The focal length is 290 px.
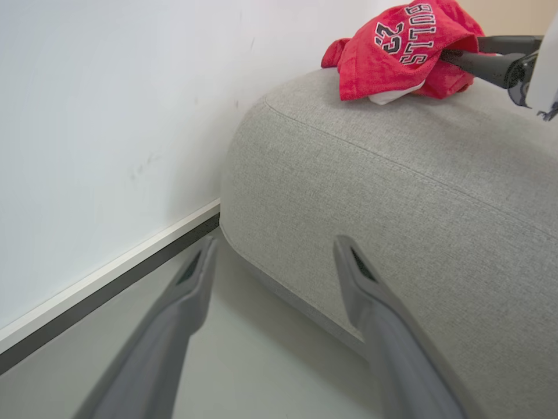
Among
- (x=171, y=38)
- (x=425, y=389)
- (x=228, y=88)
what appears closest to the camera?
(x=425, y=389)

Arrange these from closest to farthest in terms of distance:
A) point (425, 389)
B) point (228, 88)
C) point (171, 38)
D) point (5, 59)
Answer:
point (425, 389) < point (5, 59) < point (171, 38) < point (228, 88)

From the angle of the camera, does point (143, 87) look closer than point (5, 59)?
No

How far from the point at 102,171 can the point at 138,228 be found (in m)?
0.123

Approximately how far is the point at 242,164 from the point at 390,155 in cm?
17.5

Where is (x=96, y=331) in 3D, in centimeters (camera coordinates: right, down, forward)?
(-27.5, 18.5, 40.6)

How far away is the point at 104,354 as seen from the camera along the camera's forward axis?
0.384 m

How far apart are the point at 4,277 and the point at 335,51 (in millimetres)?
494

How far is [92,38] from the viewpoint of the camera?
27.8cm

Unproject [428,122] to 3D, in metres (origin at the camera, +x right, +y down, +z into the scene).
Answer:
(0.154, -0.090, 0.298)

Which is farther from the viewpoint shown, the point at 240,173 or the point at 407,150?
the point at 240,173

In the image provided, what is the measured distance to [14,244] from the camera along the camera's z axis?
30.0 cm

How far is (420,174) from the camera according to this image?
0.871ft

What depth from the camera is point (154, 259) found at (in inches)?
19.70

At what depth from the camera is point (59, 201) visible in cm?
32.3

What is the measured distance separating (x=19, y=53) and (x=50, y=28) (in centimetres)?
3.6

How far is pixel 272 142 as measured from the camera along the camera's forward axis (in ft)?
1.080

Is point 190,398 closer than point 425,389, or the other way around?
point 425,389

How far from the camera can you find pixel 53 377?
348 millimetres

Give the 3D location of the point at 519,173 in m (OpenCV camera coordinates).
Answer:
(0.215, -0.032, 0.255)

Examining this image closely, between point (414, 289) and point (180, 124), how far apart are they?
374 millimetres

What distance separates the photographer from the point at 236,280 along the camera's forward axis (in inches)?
20.62

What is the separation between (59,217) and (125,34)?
22.6cm
